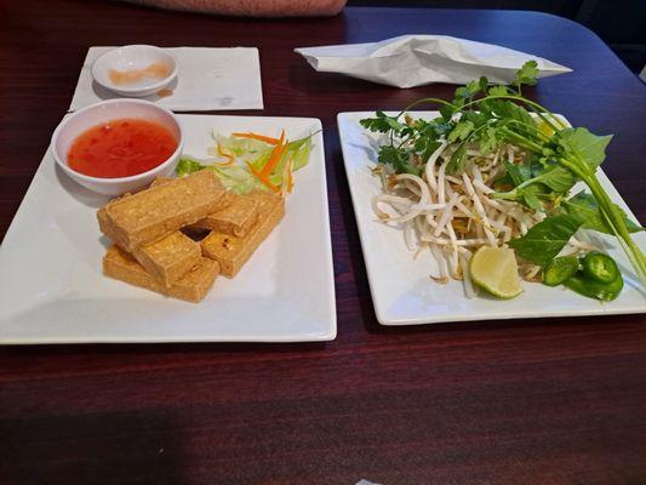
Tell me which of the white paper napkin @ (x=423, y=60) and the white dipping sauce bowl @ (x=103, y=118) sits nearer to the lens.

I'd say the white dipping sauce bowl.

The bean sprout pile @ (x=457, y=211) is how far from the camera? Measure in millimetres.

Approximately 485 millimetres.

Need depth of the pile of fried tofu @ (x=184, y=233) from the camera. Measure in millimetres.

Looks like 460 millimetres.

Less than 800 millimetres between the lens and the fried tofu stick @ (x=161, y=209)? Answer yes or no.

Yes

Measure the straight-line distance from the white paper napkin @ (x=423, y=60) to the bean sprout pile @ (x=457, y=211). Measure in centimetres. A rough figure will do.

It comes to 19 centimetres.

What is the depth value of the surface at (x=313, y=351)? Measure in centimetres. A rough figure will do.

That's 42 centimetres.

